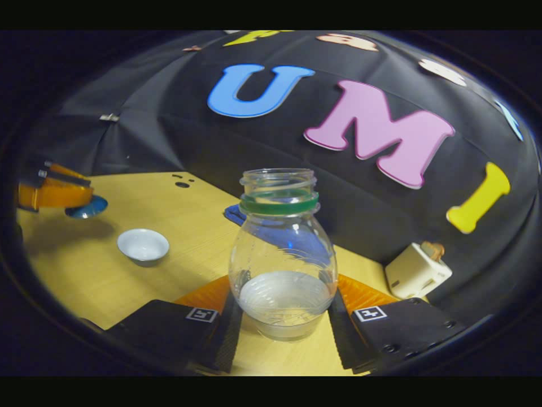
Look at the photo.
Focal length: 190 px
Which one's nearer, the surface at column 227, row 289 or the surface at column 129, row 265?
the surface at column 227, row 289

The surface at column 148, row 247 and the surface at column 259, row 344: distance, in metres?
approximately 0.259 metres

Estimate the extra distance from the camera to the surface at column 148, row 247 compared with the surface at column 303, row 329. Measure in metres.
approximately 0.180 metres

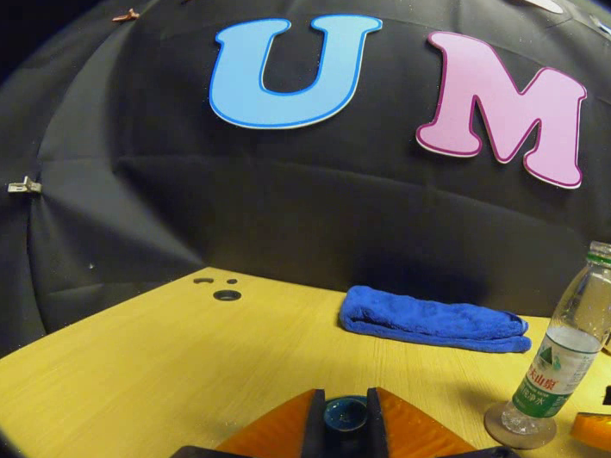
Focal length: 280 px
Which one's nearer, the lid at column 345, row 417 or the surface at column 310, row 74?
the lid at column 345, row 417

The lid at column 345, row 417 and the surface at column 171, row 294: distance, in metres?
approximately 0.475 metres

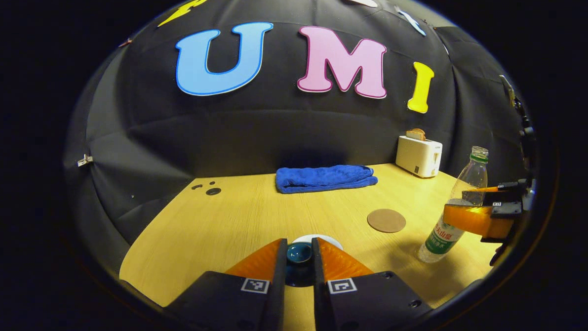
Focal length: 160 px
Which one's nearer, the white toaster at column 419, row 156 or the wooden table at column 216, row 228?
the wooden table

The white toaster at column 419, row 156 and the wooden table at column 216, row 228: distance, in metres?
approximately 0.735 metres

